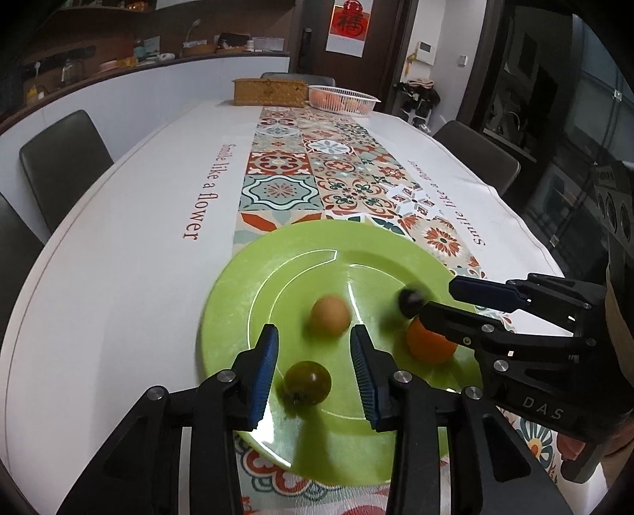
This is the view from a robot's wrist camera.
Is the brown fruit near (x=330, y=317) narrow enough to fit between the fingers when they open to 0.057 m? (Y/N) Y
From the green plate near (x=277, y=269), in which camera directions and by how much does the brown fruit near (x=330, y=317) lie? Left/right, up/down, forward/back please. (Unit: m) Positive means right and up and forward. (+0.040, -0.031, -0.035)
